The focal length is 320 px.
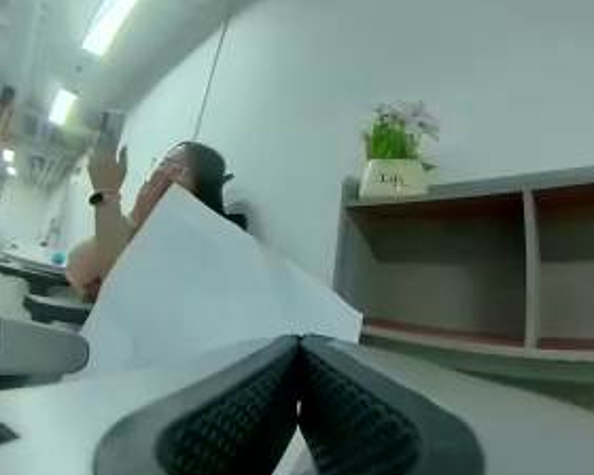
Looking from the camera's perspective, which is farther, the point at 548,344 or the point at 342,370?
the point at 548,344

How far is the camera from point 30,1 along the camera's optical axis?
1.634m

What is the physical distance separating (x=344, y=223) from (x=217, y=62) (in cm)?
132.6

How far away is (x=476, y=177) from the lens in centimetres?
53.5

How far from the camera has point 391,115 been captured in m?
0.509

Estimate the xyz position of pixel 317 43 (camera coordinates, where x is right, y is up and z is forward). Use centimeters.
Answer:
(6.6, 64.0, 93.1)

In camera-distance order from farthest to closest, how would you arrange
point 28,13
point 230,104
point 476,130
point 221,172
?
1. point 28,13
2. point 230,104
3. point 221,172
4. point 476,130

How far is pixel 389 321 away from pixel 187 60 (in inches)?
77.75

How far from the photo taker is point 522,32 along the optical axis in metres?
0.479

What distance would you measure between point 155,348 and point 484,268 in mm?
514

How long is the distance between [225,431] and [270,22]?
58.19 inches

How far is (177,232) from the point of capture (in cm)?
22.1

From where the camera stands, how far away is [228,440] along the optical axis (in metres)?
0.081

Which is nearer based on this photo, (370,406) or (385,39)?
(370,406)

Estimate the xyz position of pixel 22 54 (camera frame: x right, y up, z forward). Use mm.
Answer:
(-2729, 1644, 2220)

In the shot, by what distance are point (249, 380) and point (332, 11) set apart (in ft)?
3.815

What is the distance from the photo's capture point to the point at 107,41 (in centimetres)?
179.6

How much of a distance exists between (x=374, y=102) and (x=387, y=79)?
0.228 ft

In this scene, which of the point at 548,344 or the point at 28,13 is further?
the point at 28,13

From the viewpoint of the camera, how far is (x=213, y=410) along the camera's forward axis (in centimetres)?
7.5

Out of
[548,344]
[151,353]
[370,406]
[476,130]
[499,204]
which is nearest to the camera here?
[370,406]

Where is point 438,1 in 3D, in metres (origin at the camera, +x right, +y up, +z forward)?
(0.366, 0.590, 0.630)

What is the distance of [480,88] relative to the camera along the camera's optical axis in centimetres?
54.2
